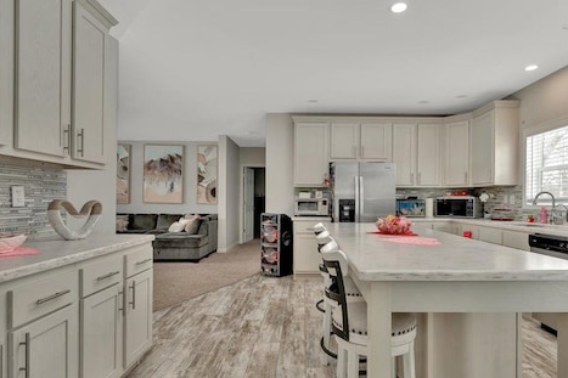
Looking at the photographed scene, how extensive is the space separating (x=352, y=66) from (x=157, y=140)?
5.89 metres

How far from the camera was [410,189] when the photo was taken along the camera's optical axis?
541 cm

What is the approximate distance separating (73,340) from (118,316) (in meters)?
0.40

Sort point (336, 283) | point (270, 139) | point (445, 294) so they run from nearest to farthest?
point (445, 294), point (336, 283), point (270, 139)

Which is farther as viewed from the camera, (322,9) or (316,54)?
(316,54)

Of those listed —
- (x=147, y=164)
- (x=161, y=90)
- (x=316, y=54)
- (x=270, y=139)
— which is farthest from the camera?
(x=147, y=164)

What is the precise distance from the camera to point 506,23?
265cm

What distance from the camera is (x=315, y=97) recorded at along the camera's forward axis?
4666 millimetres

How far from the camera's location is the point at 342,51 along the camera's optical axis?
10.7 feet

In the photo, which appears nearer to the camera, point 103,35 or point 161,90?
point 103,35

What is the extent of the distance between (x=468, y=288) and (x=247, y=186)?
8287 millimetres

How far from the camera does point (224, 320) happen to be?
3204mm

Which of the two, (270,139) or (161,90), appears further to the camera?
(270,139)

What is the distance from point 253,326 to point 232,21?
265 centimetres

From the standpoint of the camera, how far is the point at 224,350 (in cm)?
255

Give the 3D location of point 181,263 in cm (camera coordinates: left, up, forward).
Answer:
(186, -138, 621)

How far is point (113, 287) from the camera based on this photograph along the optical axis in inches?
77.4

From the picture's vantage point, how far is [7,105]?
167cm

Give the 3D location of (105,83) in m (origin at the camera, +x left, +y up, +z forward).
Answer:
(1.25, 0.74, 2.47)

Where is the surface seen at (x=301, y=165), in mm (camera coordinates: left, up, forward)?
(-288, 356, 5223)

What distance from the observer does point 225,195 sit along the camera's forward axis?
7.71 m

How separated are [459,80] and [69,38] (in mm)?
3866

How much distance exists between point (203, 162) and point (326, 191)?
382cm
